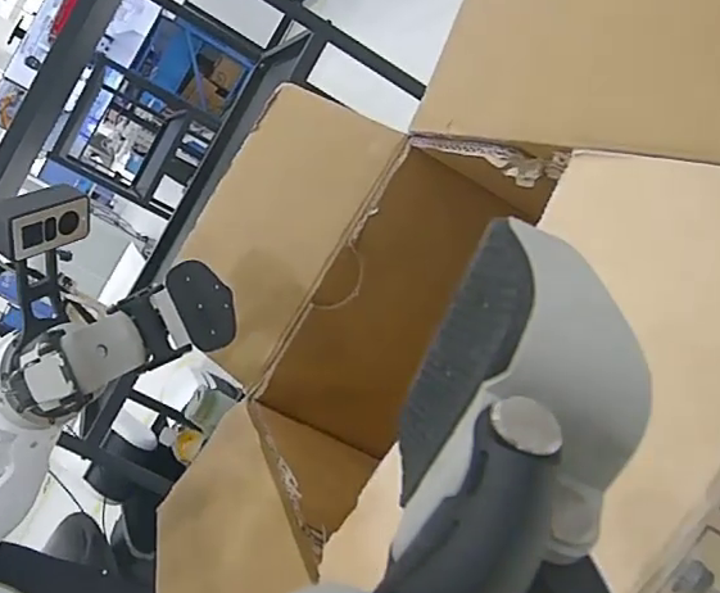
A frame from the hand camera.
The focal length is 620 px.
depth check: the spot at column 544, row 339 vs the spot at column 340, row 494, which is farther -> the spot at column 340, row 494
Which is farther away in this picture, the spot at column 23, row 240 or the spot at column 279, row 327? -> the spot at column 279, row 327
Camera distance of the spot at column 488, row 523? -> 74 mm
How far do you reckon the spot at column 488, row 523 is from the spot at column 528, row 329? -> 22 mm
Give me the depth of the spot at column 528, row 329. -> 83 mm
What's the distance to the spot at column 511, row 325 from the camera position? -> 85 mm
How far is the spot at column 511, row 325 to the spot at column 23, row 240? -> 366 mm
